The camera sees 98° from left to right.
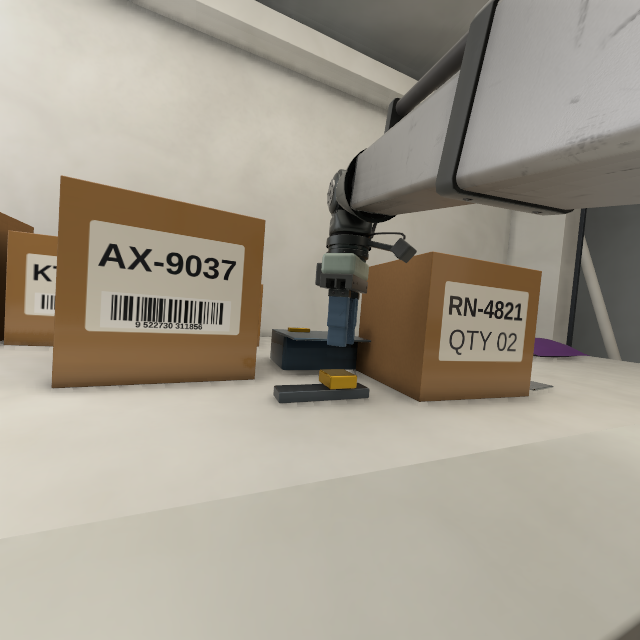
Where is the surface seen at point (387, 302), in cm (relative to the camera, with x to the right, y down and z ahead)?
(14.3, -3.7, 58.6)

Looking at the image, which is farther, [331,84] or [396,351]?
[331,84]

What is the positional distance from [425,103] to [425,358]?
0.38 meters

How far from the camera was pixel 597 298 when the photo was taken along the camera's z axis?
5.309 feet

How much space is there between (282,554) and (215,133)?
1.45 meters

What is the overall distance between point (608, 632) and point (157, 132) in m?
1.50

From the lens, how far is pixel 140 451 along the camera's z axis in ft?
0.85

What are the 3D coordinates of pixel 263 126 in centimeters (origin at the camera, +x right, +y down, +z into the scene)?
(-25.4, -87.0, 124.4)

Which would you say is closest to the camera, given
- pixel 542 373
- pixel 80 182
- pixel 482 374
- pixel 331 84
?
pixel 80 182

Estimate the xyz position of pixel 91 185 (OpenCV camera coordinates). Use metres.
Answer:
(-0.340, -0.200, 0.411)

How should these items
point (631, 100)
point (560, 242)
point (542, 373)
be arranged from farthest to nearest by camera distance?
point (560, 242) > point (542, 373) > point (631, 100)

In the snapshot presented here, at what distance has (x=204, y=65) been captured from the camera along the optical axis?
114.0 centimetres

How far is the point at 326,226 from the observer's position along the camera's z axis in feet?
4.56

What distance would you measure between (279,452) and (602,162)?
0.962 feet

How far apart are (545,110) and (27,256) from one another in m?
0.99

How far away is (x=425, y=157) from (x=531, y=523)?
0.690 feet

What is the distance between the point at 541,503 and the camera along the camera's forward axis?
0.15m

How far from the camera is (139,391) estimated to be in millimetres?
424

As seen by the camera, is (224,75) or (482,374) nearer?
(482,374)

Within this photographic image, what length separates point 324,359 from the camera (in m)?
0.67

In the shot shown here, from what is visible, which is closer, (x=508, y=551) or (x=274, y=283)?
(x=508, y=551)

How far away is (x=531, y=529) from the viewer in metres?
0.13

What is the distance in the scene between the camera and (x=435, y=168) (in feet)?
0.54
